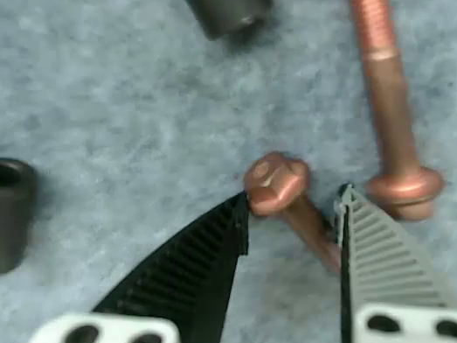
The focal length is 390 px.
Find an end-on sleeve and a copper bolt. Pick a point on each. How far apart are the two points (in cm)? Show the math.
End-on sleeve: pixel (6, 213), depth ≈ 11.0 cm
Copper bolt: pixel (280, 185), depth ≈ 10.3 cm
Gap in the image plane ≈ 7.6 cm
Depth gap = 11.0 - 10.3 = 0.7 cm
Total distance = √(gap in the image plane² + depth gap²) = √(7.6² + 0.7²) = 7.6 cm
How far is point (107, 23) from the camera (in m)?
0.102
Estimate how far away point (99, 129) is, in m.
0.113
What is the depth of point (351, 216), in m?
0.106
